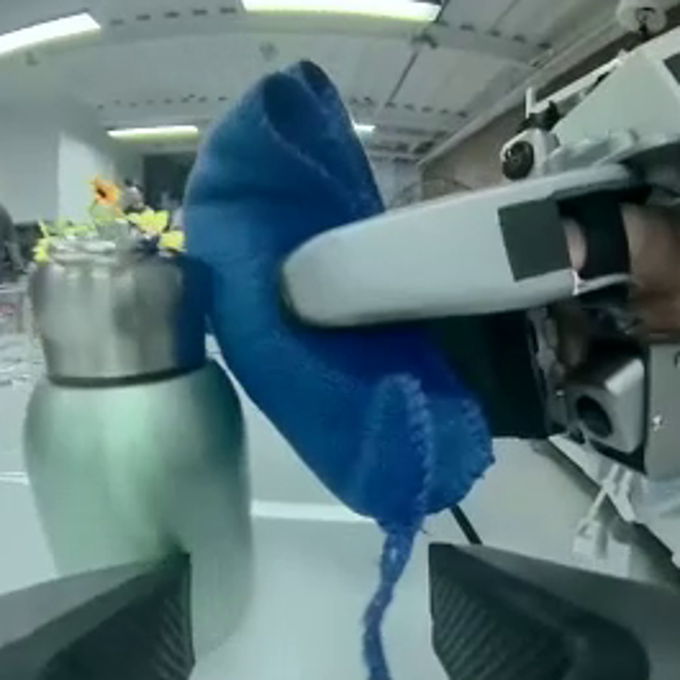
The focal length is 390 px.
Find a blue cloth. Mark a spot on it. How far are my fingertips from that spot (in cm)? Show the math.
Where the fingertips would meet: pixel (332, 533), depth: about 11.0 cm
Blue cloth: pixel (370, 411), depth: about 11.8 cm
Ahead = object depth - fingertip depth = 11.8 - 11.0 = 0.8 cm
Right of the fingertips: about 1.2 cm
Down from the fingertips: about -3.6 cm
Total distance = sqrt(ahead^2 + right^2 + down^2) = sqrt(0.8^2 + 1.2^2 + (-3.6)^2) = 3.9 cm
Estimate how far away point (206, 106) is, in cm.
413.7
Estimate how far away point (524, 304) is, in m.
0.105
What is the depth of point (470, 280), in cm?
10.5
